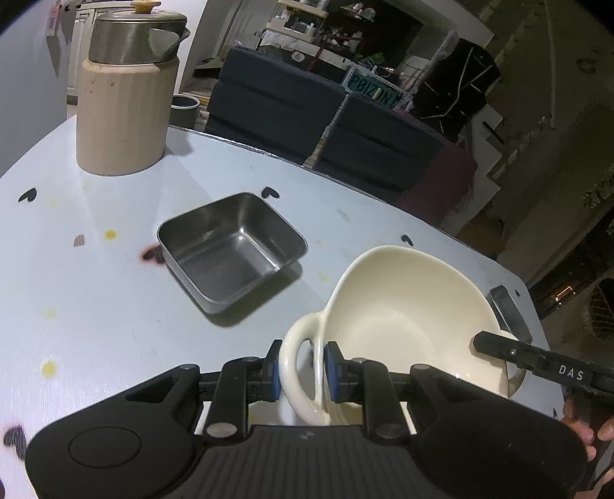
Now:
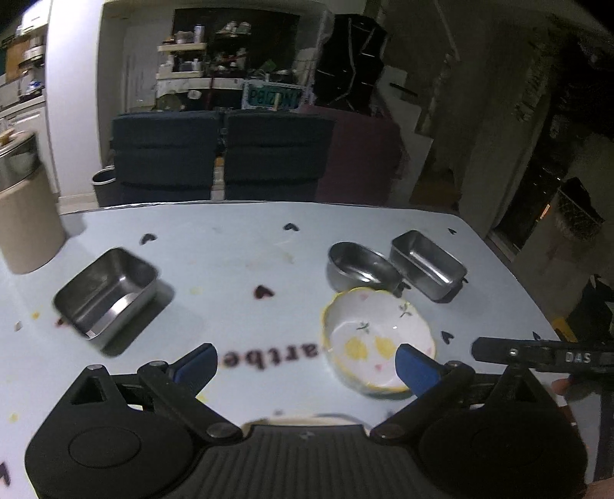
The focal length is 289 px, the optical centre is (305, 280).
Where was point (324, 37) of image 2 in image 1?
[442, 54]
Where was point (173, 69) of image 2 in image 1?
[285, 24]
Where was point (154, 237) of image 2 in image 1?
[277, 195]
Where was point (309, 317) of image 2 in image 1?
hidden
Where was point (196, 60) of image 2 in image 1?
[311, 25]
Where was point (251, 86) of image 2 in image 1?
[356, 71]
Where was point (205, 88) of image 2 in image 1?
[310, 55]
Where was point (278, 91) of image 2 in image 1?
[380, 86]
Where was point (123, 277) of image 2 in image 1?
[241, 229]
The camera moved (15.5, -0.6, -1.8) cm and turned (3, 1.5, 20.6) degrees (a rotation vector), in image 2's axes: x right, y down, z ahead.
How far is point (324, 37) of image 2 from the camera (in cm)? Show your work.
Same point in image 1: (442, 54)
Lens distortion: too large to triangulate
Depth ≈ 126.6 cm
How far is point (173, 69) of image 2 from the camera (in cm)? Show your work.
Same point in image 1: (285, 24)
Lens distortion: too large to triangulate
Depth ≈ 128.7 cm
